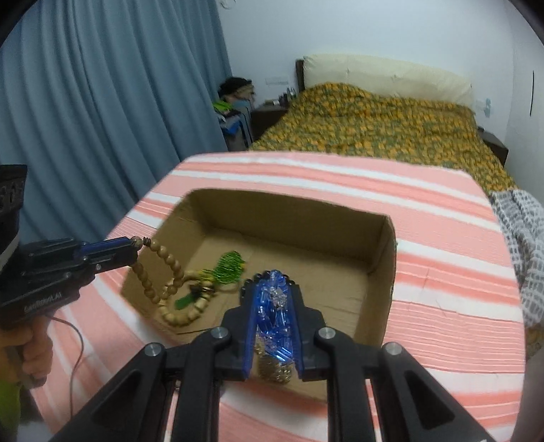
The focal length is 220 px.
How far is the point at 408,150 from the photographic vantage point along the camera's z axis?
1072 millimetres

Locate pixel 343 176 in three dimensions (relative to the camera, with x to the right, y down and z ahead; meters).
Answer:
(0.153, -0.095, 0.444)

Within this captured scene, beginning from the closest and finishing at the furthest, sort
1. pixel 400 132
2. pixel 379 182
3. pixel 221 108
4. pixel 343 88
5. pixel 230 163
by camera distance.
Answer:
pixel 379 182
pixel 230 163
pixel 400 132
pixel 343 88
pixel 221 108

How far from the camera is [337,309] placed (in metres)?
0.242

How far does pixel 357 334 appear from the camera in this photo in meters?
0.208

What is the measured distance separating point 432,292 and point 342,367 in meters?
0.266

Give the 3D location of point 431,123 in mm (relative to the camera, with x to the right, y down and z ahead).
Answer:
(1231, -778, 1244)

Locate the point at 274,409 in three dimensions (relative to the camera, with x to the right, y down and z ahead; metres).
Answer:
(0.003, 0.200, 0.169)

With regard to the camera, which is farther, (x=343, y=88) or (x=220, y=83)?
(x=220, y=83)

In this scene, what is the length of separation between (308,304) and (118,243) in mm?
221

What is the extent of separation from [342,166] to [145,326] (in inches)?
19.57

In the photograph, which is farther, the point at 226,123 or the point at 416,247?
the point at 226,123

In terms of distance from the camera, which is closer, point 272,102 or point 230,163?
point 230,163

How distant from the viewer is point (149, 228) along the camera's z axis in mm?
432

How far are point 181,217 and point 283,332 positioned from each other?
27.5 cm

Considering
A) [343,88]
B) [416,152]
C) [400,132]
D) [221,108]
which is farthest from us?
[221,108]

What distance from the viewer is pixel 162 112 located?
4.552 feet

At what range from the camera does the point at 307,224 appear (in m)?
0.280

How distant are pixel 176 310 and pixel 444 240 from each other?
0.431 meters

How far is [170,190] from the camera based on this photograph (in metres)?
0.540

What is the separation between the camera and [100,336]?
0.249 m

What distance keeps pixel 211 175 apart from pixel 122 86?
1.237 meters

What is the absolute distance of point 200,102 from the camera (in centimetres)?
160.2
